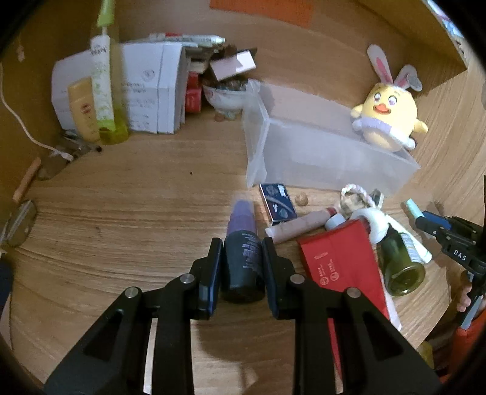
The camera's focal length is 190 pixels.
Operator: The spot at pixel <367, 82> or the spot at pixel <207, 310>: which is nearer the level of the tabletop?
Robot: It's the spot at pixel <207, 310>.
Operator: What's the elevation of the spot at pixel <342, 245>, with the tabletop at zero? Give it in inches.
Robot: Its height is 1.4 inches.
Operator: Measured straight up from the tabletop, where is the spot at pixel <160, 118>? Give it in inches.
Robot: Its height is 1.1 inches.
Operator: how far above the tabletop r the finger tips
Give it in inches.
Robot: The tips are 0.7 inches up.
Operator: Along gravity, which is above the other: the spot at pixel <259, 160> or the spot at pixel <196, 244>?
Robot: It's the spot at pixel <259, 160>.
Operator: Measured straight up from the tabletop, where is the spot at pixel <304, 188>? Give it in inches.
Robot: Its height is 0.0 inches.
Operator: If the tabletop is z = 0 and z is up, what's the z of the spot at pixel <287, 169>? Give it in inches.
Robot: It's 1.0 inches up.
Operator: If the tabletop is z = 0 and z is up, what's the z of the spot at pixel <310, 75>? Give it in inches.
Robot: It's 4.0 inches up.
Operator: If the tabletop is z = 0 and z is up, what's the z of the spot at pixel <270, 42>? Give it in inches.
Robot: It's 6.0 inches up.
